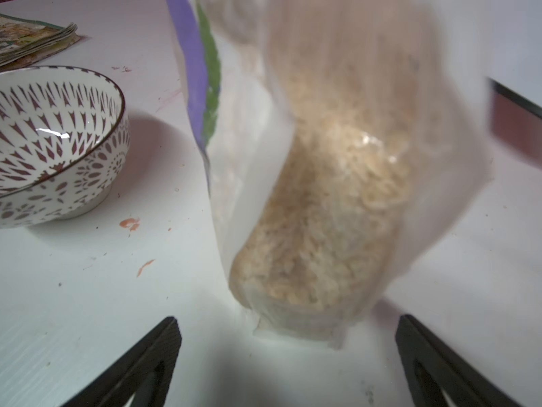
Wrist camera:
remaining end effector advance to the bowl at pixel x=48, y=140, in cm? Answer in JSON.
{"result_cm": 11.4}
